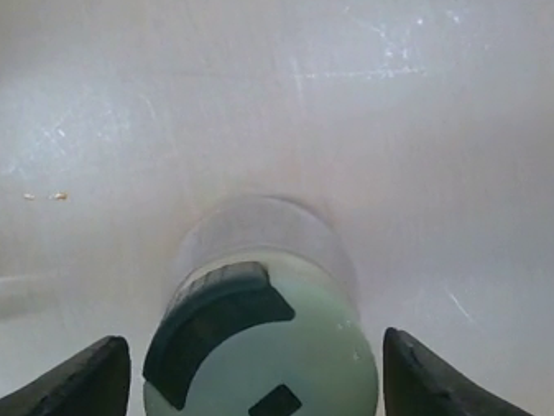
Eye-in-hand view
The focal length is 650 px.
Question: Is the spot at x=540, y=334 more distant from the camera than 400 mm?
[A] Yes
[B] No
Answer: B

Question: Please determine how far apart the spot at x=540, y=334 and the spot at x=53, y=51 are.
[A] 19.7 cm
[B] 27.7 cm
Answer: A

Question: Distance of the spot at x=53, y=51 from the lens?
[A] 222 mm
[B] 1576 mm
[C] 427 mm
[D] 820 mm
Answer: A

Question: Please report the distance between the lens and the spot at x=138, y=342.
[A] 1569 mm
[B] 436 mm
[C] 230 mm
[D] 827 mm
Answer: C

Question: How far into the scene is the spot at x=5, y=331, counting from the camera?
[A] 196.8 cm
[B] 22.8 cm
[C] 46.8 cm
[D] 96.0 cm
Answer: B

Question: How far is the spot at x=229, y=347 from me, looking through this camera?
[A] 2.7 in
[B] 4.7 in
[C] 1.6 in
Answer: B

